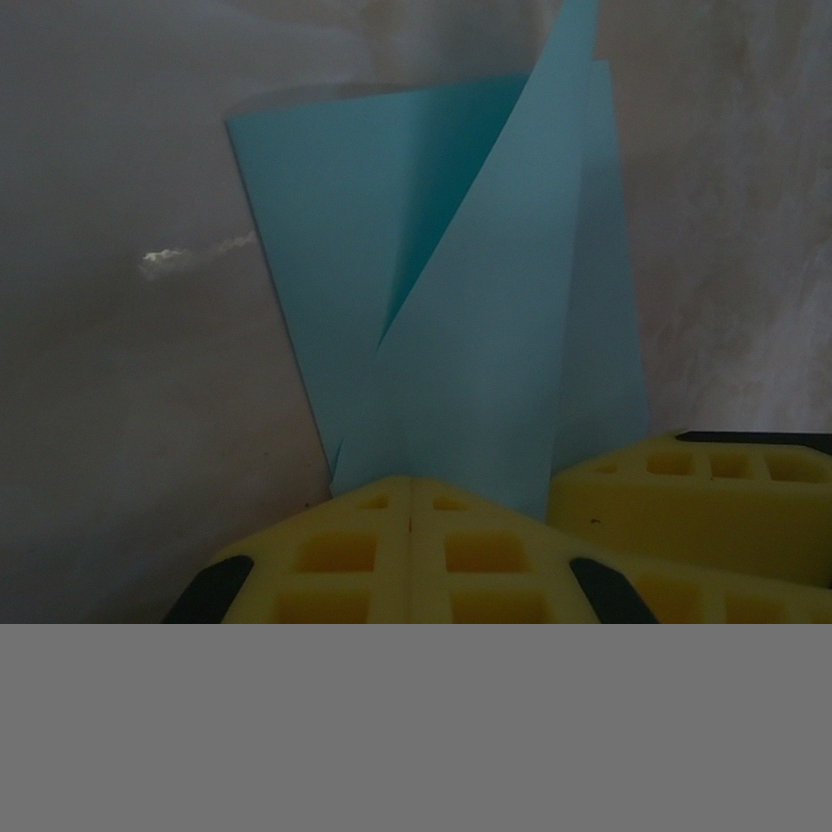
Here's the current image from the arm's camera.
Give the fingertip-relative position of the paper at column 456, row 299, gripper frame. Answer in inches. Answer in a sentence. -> It's 0.3 inches right, 1.5 inches up and 0.3 inches forward.
